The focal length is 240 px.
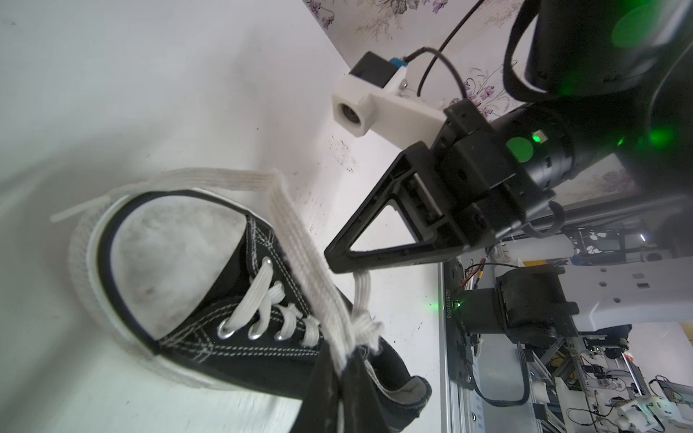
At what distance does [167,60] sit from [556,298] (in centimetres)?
46.5

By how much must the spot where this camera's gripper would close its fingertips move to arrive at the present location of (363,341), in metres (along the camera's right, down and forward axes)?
(0.009, 0.003, 0.013)

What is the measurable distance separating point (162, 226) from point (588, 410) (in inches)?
47.53

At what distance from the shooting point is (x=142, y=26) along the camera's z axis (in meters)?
0.16

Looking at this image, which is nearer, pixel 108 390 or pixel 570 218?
pixel 108 390

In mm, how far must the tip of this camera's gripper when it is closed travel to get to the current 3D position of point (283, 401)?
102

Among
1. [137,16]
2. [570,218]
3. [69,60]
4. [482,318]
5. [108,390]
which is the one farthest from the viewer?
[570,218]

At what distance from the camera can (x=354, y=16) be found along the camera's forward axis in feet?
1.37

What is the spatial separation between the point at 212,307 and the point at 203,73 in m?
0.17

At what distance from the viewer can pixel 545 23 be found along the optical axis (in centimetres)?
13.5

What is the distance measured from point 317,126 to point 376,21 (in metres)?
0.27

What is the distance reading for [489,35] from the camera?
40.1 centimetres

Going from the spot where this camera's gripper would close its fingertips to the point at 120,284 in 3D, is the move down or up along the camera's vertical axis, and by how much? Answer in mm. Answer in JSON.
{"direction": "up", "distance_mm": 25}

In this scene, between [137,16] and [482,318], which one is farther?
[482,318]

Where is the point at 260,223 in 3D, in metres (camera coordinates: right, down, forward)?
(-0.051, 0.006, 0.151)

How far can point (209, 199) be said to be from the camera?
129 millimetres

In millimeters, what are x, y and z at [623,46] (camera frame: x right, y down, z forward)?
(136, -76, 117)

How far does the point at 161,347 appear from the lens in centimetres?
10.1

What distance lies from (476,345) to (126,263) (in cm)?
45.7

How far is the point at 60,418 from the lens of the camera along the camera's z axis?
0.313 feet

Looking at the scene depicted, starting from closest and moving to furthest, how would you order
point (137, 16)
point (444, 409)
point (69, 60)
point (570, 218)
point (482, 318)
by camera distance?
point (69, 60), point (137, 16), point (444, 409), point (482, 318), point (570, 218)

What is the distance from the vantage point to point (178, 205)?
0.375 feet

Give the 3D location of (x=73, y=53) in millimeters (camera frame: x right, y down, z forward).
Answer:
(-143, -80, 129)

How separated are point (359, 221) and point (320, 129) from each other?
152 millimetres

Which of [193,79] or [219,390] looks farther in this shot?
[193,79]

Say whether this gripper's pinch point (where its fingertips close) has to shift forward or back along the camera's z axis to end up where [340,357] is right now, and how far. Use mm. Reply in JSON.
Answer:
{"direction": "back", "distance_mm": 23}

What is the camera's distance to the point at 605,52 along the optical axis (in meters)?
0.12
